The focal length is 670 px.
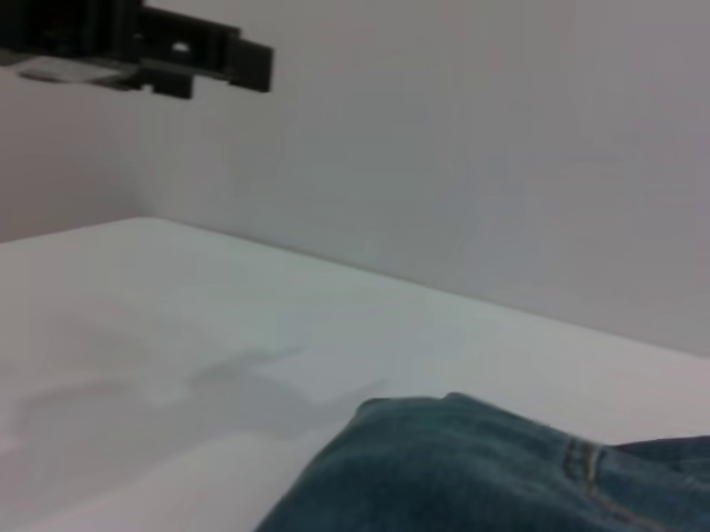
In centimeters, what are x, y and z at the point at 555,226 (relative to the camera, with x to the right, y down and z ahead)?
(13.4, -2.9, 47.0)

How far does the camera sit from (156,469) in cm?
31.1

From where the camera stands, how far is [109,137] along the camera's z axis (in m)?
0.764

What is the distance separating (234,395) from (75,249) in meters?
0.341

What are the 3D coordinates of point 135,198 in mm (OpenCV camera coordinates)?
(-258, -78, 768)

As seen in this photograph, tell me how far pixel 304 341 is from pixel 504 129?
203 mm

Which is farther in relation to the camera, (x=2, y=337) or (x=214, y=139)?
(x=214, y=139)

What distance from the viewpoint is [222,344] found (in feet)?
1.455

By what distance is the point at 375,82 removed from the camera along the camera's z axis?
53.1 cm

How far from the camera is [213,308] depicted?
0.502m

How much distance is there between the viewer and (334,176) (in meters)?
0.585

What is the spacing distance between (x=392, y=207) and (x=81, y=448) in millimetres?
312

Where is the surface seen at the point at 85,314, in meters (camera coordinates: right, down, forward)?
(-0.199, 0.034, 0.487)

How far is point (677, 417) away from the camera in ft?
1.211

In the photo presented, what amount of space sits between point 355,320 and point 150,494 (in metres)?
0.221

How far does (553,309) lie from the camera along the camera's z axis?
0.491 m

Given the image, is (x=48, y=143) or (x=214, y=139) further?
(x=48, y=143)

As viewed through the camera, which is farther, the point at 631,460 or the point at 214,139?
the point at 214,139

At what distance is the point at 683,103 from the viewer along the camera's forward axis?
39.6 cm

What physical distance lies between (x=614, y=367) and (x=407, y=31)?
280 mm

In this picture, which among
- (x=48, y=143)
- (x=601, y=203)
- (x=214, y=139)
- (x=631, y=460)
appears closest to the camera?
(x=631, y=460)

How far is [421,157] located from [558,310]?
0.156 meters

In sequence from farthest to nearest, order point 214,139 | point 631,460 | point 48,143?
1. point 48,143
2. point 214,139
3. point 631,460
